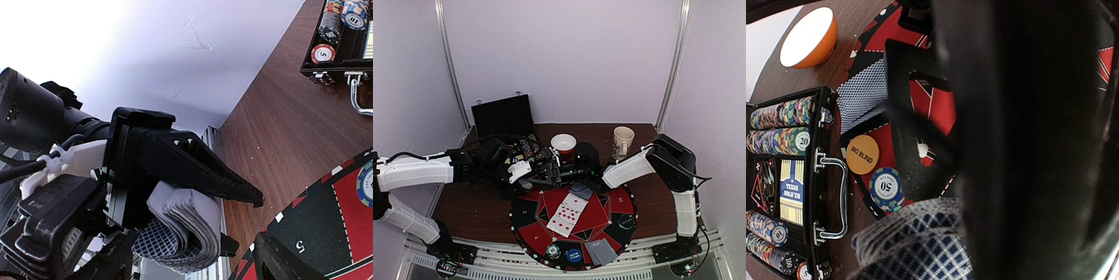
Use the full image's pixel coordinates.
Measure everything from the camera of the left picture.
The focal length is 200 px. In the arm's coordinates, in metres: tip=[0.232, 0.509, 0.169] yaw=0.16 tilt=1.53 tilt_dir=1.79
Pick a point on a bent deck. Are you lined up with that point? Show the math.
Bent deck: at (180, 224)
Where the gripper would land if lowered straight down: (192, 244)
Offset right in the image ≈ 0.010 m (measured in the arm's xy plane; from this camera angle, the point appears left of the landing spot)
Offset up in the image ≈ 0.003 m
Image right, in the arm's axes = (cos(yaw), sin(yaw)) = (cos(0.16), sin(0.16)) = (0.987, 0.159)
Image up, in the arm's axes = (-sin(yaw), cos(yaw)) = (-0.159, 0.987)
Move = offset right × image right + offset up × image up = 0.010 × (0.987, 0.159) + 0.003 × (-0.159, 0.987) = (0.009, 0.005) m
Target = tip + move = (0.232, 0.509) + (0.009, 0.005) = (0.241, 0.514) m
Distance to move = √(0.009² + 0.005²) = 0.010 m
Lined up (within 0.02 m)? 0.010 < 0.02, so yes
